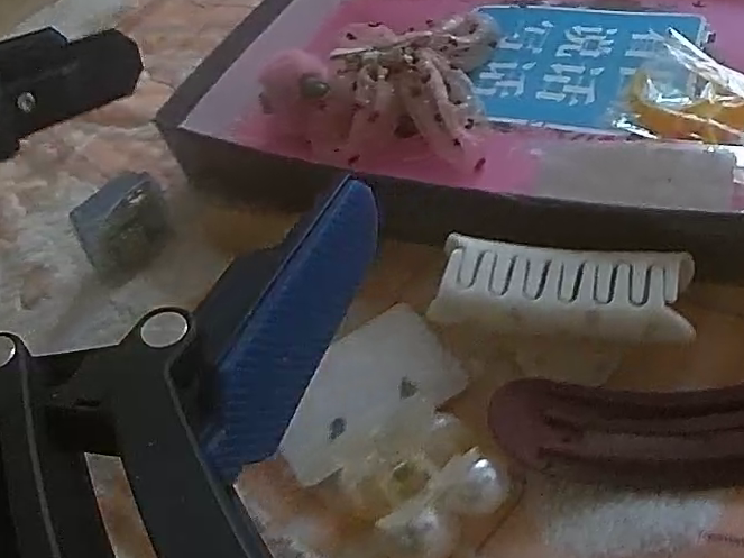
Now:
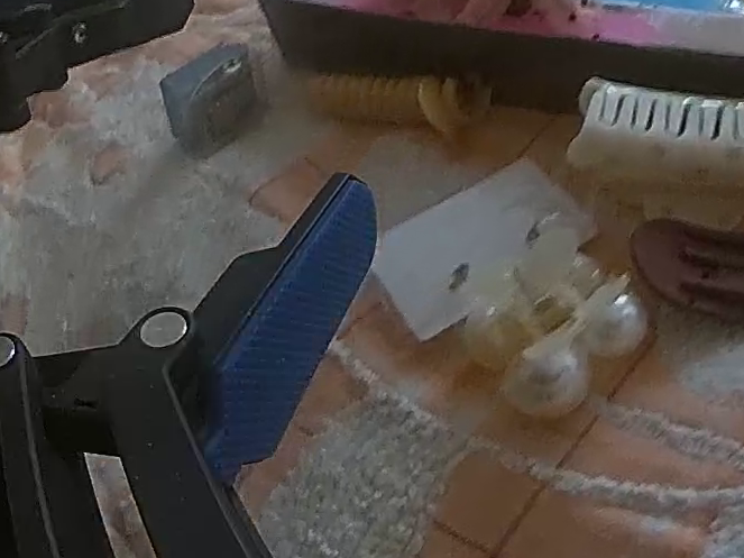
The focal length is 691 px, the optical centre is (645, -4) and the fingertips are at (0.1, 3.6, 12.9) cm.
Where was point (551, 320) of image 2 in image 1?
[410, 486]
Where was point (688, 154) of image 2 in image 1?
[545, 318]
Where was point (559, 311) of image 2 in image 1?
[417, 477]
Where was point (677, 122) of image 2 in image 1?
[535, 282]
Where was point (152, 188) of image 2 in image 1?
[73, 314]
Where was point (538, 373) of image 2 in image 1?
[406, 528]
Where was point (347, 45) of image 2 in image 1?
[244, 172]
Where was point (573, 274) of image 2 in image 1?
[432, 441]
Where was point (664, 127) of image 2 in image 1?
[522, 288]
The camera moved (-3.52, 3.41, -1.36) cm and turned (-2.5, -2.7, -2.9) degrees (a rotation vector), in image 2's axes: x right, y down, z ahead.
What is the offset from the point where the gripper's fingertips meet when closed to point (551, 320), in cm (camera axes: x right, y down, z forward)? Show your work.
In image 1: (410, 486)
Lens distortion: too large to triangulate
Depth by eye ≈ 15.4 cm
Right of the camera ≈ -2.3 cm
Down from the camera ≈ 7.9 cm
Offset = (right, down, depth) - fingertips = (-2.3, 7.9, 15.4) - (0.1, 3.6, 12.9) = (-2.4, 4.3, 2.5) cm
Between the fingers? no
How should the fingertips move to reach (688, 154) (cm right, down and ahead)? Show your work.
In image 1: (545, 318)
Lens distortion: too large to triangulate
Depth by eye ≈ 19.1 cm
Right of the camera = (x - centre x) × depth / focal length = (688 - 645) × 19.1 / 691 = 1.2 cm
Down from the camera = (y - centre y) × depth / focal length = (154 - (-4)) × 19.1 / 691 = 4.4 cm
Offset = (right, down, depth) - fingertips = (1.2, 4.4, 19.1) - (0.1, 3.6, 12.9) = (1.1, 0.8, 6.2) cm
Between the fingers? no
